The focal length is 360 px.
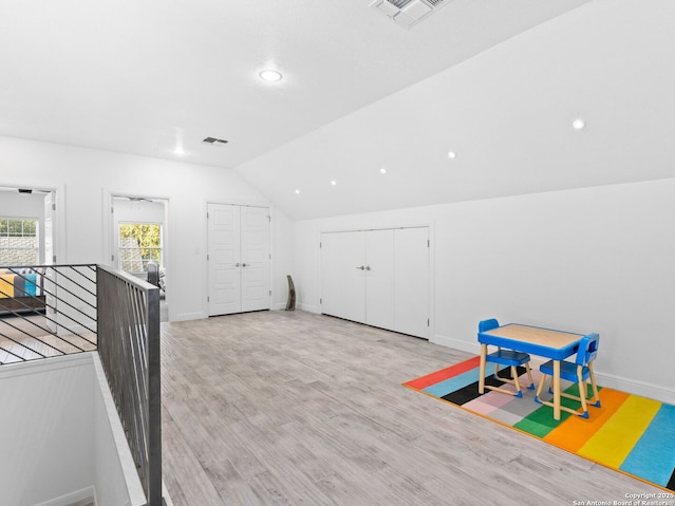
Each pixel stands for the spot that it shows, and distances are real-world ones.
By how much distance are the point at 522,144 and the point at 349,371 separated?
2.82 m

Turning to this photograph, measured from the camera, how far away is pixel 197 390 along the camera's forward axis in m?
3.28

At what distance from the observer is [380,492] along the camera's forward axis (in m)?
1.92

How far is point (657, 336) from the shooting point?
309cm

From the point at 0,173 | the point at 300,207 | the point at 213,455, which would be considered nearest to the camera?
the point at 213,455

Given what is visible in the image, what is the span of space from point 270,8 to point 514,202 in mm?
3144

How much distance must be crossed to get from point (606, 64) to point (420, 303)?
3355mm

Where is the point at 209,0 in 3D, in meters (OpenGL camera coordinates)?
(-0.78, 1.53, -2.17)

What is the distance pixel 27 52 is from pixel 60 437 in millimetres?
3475

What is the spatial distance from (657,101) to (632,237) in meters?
1.21

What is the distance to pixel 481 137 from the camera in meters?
3.54

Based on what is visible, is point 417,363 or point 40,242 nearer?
point 417,363

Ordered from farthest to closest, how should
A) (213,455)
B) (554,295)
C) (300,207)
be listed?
(300,207)
(554,295)
(213,455)

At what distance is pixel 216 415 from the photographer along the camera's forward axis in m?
2.79

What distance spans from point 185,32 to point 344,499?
3103 mm

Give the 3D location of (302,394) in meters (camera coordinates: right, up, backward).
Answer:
(-0.31, -1.26, -3.18)

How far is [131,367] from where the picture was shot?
195cm

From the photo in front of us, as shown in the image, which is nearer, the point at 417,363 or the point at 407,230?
the point at 417,363

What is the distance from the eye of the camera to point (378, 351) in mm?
4510

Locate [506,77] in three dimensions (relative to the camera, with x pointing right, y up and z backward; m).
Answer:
(1.35, 1.40, -2.86)

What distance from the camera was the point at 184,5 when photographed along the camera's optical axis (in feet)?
7.30

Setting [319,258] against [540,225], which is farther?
[319,258]

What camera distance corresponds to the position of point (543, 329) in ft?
11.5
